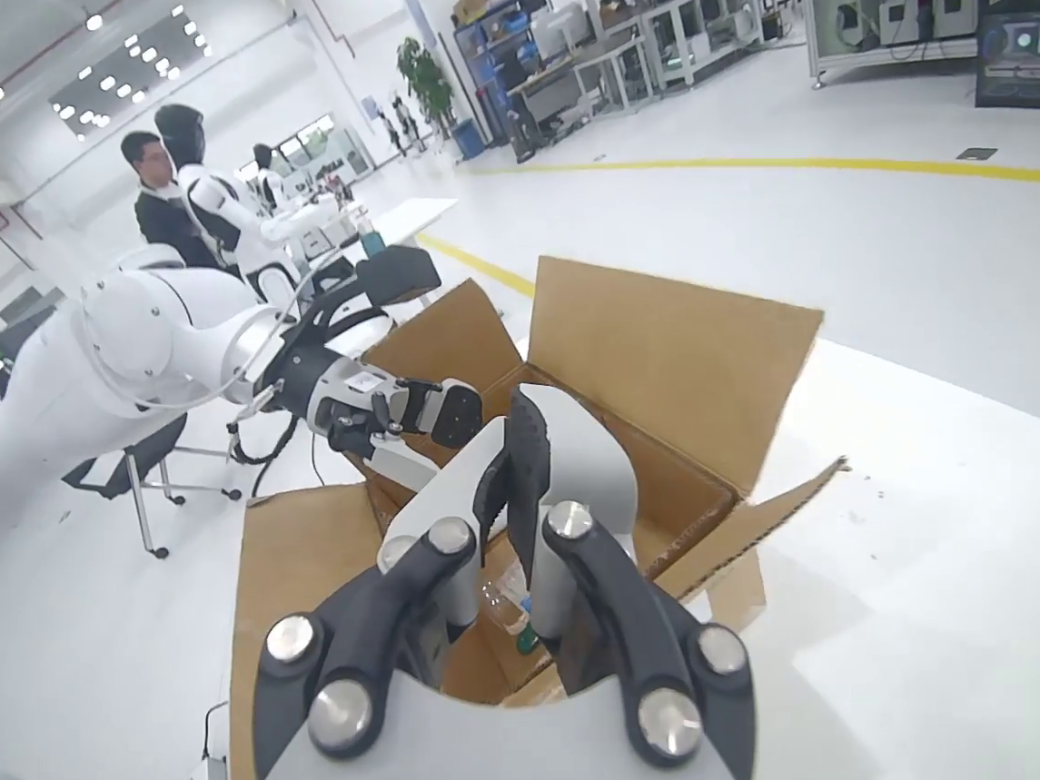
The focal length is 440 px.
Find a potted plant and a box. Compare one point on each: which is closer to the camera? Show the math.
Potted plant: at (428, 85), depth ~ 494.4 cm
Box: at (687, 371), depth ~ 29.4 cm
Compare the depths: 29.4 < 494.4
Closer to the camera: box
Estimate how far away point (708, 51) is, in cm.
399.1
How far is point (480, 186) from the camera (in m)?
4.499
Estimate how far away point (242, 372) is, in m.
0.298
